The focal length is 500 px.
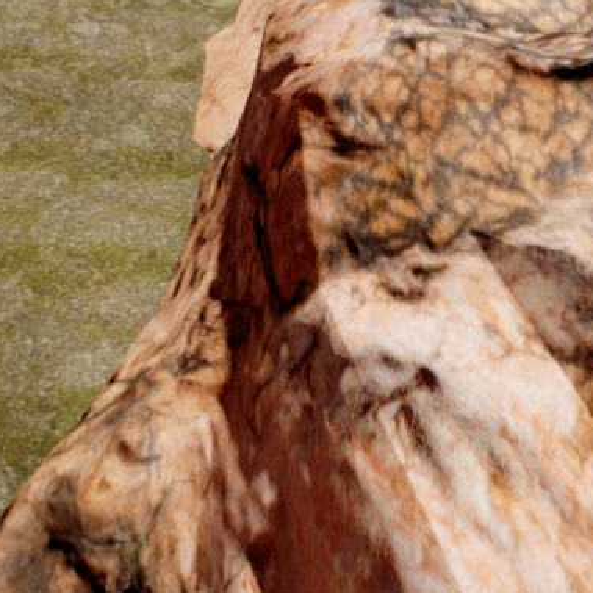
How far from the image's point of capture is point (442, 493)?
9.61ft

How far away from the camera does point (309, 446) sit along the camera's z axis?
437 centimetres

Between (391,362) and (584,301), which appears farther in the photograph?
(391,362)

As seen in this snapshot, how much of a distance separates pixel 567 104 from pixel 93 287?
9.02m

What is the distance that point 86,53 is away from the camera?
13.5 meters

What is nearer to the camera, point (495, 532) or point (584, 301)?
point (495, 532)

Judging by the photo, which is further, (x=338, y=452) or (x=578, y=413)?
(x=338, y=452)

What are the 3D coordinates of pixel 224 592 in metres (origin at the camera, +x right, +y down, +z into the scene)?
(-0.67, 2.93, 5.51)

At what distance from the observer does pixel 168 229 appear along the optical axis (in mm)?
11304

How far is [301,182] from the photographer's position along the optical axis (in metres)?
4.83

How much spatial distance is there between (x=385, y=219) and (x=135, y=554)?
555cm

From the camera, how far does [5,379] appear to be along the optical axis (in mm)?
9580

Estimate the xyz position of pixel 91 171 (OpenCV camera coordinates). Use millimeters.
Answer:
(-4624, -2941, 12053)

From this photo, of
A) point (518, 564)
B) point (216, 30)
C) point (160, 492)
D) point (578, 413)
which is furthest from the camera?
point (216, 30)

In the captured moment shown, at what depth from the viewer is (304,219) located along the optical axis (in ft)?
15.8

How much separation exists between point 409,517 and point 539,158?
2.78 metres

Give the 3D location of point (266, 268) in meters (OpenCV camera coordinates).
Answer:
(-0.30, -0.34, 5.73)

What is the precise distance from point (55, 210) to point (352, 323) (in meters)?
9.34

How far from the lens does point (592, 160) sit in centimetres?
352

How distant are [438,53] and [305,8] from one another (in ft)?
9.53

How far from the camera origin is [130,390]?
7930 millimetres

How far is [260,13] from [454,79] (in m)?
10.9

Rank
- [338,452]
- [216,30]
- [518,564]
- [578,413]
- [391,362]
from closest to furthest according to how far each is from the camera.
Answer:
1. [518,564]
2. [578,413]
3. [391,362]
4. [338,452]
5. [216,30]
